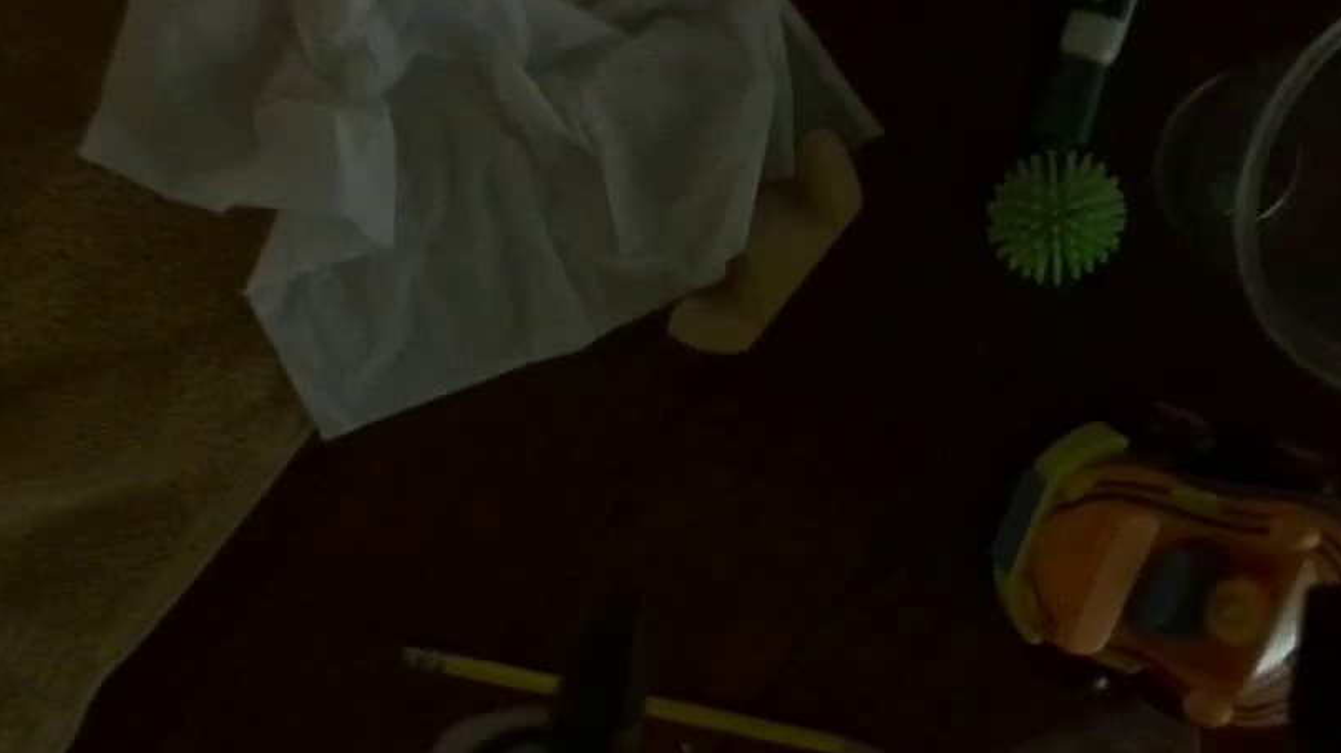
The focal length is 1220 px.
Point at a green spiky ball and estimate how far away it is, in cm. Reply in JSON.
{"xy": [1059, 214], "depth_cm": 35.3}
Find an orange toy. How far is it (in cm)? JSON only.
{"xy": [1162, 566], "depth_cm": 35.6}
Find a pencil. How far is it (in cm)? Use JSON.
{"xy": [432, 662], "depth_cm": 41.2}
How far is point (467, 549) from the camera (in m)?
0.401
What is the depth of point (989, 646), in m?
0.423
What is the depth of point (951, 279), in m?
0.382
